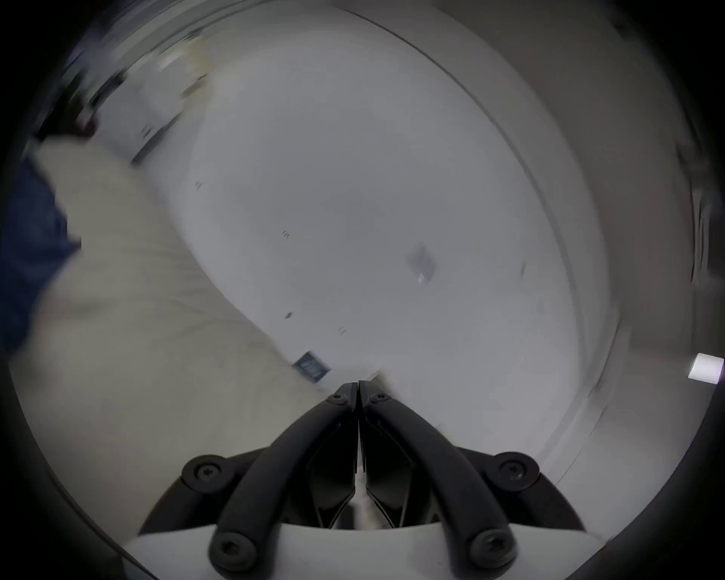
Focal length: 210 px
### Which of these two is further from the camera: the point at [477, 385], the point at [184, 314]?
the point at [477, 385]

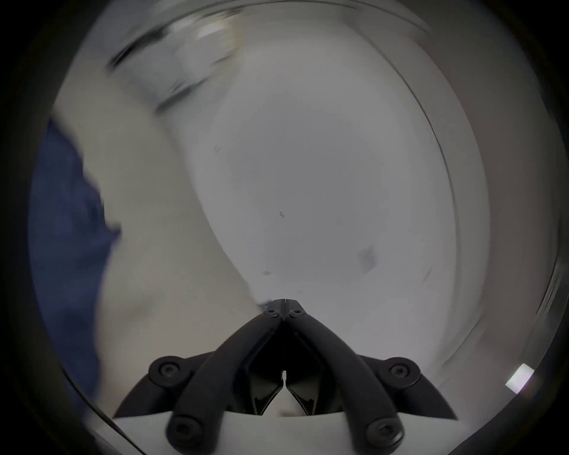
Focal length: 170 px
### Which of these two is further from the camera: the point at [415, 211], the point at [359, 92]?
the point at [415, 211]

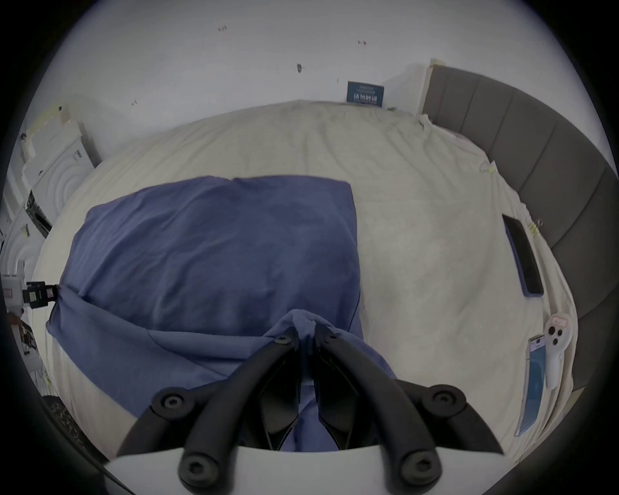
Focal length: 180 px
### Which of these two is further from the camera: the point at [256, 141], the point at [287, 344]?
the point at [256, 141]

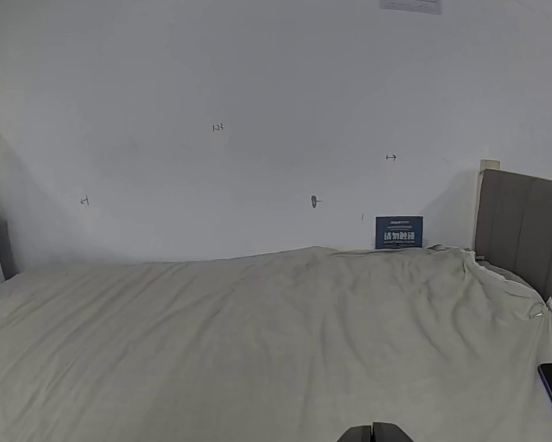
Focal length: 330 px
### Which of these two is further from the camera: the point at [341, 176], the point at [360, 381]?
the point at [341, 176]

